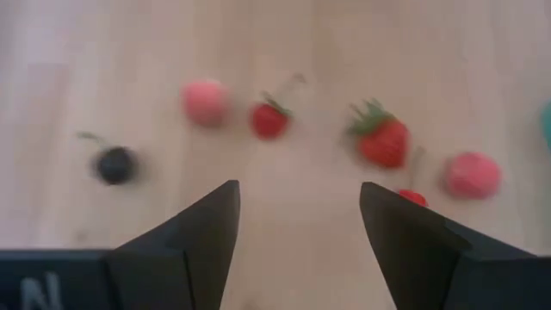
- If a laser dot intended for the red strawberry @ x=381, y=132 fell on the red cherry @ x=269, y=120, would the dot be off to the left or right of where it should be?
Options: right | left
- left
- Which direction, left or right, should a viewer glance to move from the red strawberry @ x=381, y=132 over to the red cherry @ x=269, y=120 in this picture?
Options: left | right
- left
